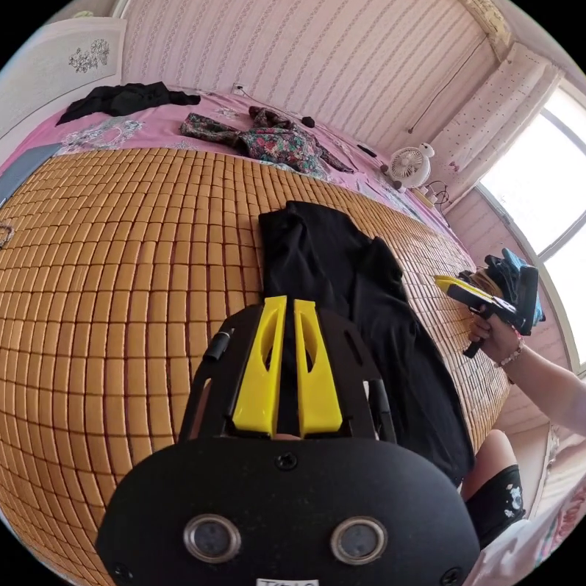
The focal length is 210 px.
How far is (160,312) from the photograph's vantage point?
0.226 m

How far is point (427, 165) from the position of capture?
2.838 feet

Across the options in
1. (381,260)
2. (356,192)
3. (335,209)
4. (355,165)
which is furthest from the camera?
(355,165)

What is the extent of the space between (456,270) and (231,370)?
1050mm

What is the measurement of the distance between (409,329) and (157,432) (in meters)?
0.459

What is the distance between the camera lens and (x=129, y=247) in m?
0.247

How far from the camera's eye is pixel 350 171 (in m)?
0.787

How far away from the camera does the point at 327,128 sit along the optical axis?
48.06 inches

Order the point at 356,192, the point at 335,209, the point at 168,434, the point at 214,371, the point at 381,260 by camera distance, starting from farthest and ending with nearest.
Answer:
1. the point at 356,192
2. the point at 335,209
3. the point at 381,260
4. the point at 168,434
5. the point at 214,371

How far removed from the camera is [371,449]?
46 mm

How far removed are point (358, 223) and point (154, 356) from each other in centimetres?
55.2

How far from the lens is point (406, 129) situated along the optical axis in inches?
56.65

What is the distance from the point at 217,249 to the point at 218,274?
0.156ft

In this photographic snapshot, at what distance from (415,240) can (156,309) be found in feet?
2.696

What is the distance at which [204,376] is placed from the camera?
2.86 inches

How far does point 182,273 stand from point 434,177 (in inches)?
91.92

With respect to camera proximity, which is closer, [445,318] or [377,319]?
[377,319]

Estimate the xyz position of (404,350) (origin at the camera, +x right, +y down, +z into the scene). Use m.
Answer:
(0.217, 0.111, 0.358)

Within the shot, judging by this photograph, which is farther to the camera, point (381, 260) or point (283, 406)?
point (381, 260)

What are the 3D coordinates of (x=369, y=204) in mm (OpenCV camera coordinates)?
(273, -320, 676)

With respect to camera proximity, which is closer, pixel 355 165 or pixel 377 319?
pixel 377 319

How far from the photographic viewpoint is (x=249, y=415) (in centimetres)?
6.1

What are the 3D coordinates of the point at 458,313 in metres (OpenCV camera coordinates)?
(0.564, 0.068, 0.570)
